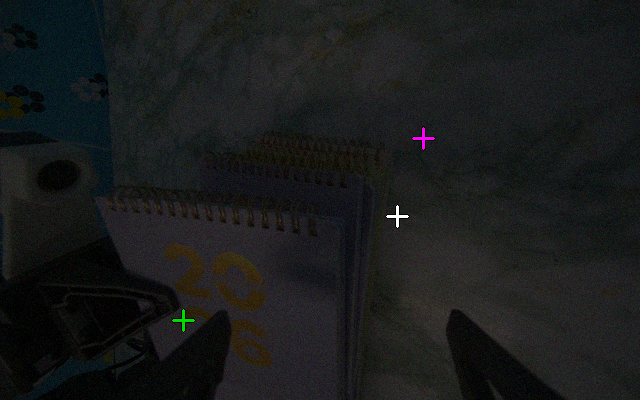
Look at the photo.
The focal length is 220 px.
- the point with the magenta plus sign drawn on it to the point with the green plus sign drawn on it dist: 21 centimetres
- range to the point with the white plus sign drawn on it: 18 centimetres
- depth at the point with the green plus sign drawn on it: 15 centimetres
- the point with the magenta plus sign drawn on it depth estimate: 16 centimetres
